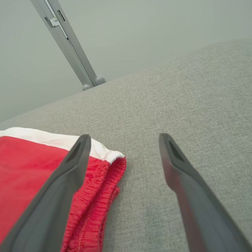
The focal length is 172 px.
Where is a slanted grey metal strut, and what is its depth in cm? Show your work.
Pixel: (69, 45)
Edges: (58, 46), (76, 36)
Span in the image = √((76 − 58)² + (46 − 36)²) = 21 px
True span ≈ 6.9 cm
Depth = focal length × true span ÷ span in the image = 172 × 6.9 ÷ 21 = 56.5 cm
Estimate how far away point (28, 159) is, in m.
0.234
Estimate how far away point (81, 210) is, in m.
0.142
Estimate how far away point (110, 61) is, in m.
0.650
